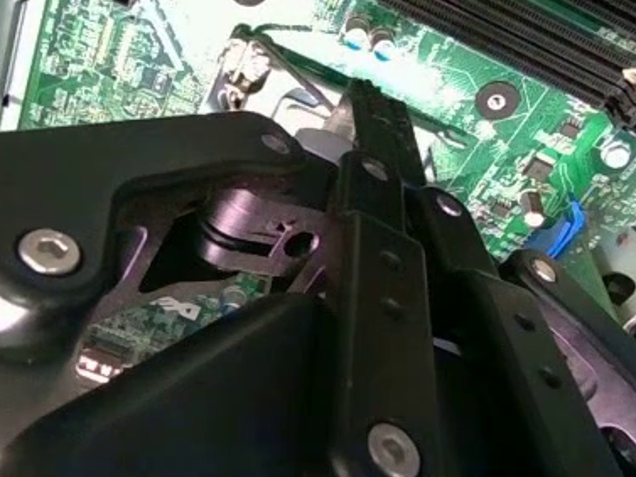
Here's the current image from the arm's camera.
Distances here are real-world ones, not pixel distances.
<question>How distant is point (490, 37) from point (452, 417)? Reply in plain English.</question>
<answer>The segment joining point (452, 417) and point (490, 37) has a length of 11.3 cm.</answer>
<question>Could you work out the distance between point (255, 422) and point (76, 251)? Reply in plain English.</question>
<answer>As the crow flies, point (255, 422) to point (76, 251) is 2.7 cm.</answer>
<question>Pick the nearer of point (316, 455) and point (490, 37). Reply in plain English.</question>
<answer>Comparing point (316, 455) and point (490, 37), the smaller distance from the camera belongs to point (316, 455).</answer>
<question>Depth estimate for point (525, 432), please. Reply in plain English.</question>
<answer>The camera is separated from point (525, 432) by 7.9 cm.</answer>
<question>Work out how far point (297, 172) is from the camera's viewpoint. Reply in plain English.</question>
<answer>Point (297, 172) sits 11.5 cm from the camera.</answer>
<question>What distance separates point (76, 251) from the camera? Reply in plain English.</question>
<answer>Point (76, 251) appears at a camera distance of 7.4 cm.</answer>
